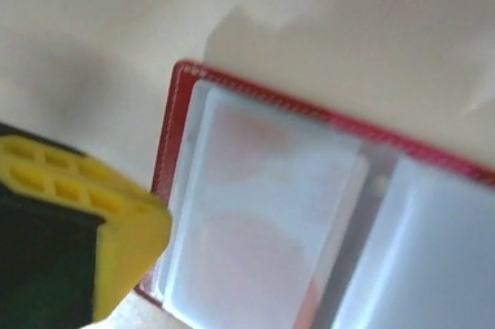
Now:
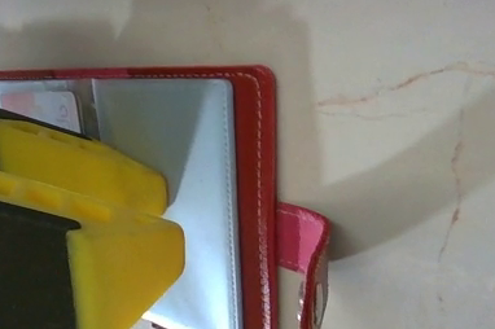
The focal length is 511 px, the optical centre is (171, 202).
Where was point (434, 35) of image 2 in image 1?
out of view
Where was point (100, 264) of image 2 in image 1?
moved
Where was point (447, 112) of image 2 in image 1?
out of view
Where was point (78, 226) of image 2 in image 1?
moved
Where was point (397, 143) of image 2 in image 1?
out of view
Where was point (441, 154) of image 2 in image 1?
out of view
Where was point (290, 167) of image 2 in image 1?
out of view
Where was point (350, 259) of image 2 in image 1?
out of view
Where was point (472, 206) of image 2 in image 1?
out of view
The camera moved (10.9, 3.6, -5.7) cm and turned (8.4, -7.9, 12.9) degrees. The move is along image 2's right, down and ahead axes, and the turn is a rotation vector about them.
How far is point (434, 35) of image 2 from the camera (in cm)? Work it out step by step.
Same point in image 1: out of view, so can't triangulate
Estimated depth ≈ 11.3 cm
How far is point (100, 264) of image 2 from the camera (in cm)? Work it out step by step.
Same point in image 1: it moved, so can't triangulate
Estimated depth ≈ 11.4 cm
